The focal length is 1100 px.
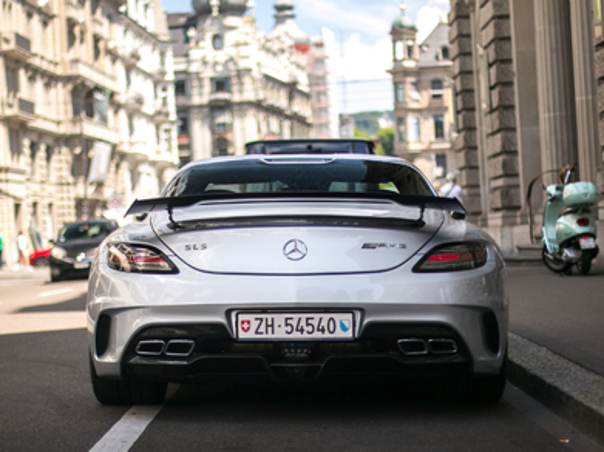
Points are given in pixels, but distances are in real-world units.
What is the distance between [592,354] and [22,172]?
164 ft

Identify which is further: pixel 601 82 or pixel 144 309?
pixel 601 82

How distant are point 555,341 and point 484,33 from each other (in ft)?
54.5

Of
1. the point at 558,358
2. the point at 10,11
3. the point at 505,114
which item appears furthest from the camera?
the point at 10,11

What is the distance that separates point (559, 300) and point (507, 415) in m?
5.65

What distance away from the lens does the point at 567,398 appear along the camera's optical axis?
5524mm

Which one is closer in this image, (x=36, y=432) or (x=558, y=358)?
(x=36, y=432)

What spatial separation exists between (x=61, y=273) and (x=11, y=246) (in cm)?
2761

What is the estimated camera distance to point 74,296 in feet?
60.1

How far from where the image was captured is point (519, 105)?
21.4 m

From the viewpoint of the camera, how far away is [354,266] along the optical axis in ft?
17.2

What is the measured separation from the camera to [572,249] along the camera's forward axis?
1443 cm

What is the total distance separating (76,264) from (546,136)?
1233 centimetres

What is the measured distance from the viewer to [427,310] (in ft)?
17.2

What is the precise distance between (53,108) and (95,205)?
1029 centimetres

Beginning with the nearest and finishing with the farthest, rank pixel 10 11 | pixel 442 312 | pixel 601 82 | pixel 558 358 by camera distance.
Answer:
pixel 442 312 → pixel 558 358 → pixel 601 82 → pixel 10 11

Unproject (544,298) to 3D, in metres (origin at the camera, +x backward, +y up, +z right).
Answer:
(-11.40, -0.75, 2.50)

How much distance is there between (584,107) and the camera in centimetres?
1677

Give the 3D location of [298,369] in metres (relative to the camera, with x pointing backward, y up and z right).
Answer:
(-5.27, -0.69, -0.01)

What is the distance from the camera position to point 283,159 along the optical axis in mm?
6915

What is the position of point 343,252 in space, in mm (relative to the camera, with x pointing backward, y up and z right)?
(-5265, -125, 199)

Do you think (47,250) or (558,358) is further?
(47,250)

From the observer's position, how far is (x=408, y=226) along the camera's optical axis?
537 centimetres
